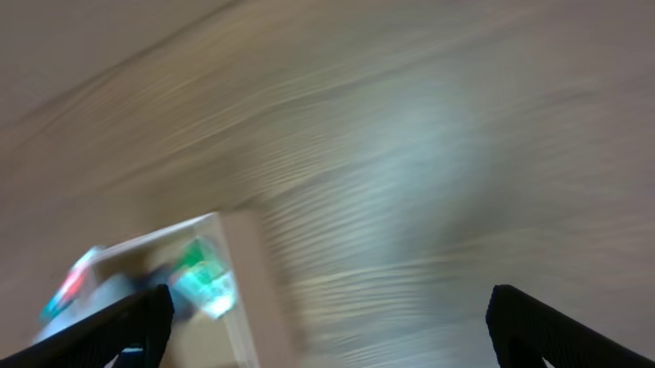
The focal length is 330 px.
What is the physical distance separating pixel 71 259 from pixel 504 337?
642 millimetres

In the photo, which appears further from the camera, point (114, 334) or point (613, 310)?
point (613, 310)

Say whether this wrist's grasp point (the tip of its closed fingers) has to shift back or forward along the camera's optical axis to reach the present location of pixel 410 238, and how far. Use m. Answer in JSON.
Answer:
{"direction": "forward", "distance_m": 0.276}

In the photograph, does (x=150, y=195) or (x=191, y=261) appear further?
(x=150, y=195)

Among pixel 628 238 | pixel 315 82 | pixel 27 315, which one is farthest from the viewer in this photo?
pixel 27 315

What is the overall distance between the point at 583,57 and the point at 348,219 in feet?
0.953

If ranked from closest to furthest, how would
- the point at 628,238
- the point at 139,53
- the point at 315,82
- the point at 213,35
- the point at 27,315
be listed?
the point at 628,238
the point at 315,82
the point at 213,35
the point at 139,53
the point at 27,315

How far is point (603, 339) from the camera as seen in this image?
2.45 inches

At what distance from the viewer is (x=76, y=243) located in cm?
52.8

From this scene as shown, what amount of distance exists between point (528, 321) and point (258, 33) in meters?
0.448

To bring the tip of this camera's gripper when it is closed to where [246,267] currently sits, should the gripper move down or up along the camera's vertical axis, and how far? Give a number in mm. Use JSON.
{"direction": "down", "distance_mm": 53}

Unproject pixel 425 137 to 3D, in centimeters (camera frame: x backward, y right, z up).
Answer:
(-36.9, 11.2, 5.0)

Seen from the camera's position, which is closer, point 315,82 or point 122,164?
point 315,82

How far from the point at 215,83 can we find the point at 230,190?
150 mm

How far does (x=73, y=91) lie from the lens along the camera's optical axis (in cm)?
53.6

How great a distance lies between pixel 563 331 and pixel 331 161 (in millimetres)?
343

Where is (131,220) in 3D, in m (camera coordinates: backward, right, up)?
(-0.494, -0.289, -0.056)

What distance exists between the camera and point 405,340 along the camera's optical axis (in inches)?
14.56

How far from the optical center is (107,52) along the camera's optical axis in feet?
1.629

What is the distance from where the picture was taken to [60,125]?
0.544m

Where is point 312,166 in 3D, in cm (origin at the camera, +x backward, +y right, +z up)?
(-40.8, -1.5, 2.0)

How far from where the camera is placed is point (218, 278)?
0.414 m

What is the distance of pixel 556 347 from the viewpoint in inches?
2.62

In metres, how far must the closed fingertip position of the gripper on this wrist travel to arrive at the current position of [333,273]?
0.311

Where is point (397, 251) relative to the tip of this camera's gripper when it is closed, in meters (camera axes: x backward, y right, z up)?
(-0.280, 0.083, -0.043)

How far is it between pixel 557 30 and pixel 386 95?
18.0 centimetres

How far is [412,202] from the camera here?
1.218 feet
